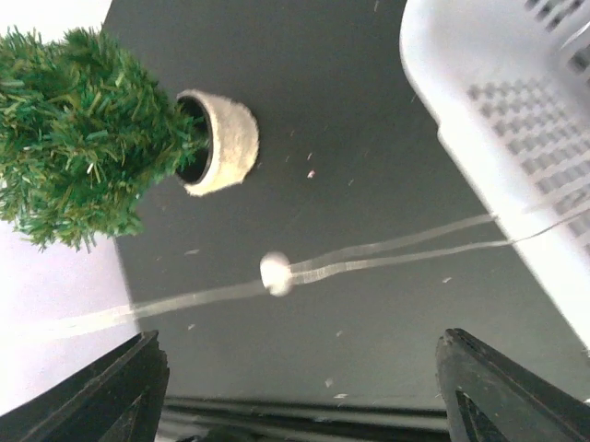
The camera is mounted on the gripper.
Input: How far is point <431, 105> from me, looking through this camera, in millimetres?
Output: Close to 165 mm.
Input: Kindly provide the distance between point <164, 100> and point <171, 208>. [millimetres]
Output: 313 mm or so.
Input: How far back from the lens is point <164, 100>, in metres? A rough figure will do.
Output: Depth: 0.29 m.
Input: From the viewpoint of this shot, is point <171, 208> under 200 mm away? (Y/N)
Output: N.
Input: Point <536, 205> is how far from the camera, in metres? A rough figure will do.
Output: 0.14 m, roughly.
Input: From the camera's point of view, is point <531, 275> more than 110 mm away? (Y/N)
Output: Y.
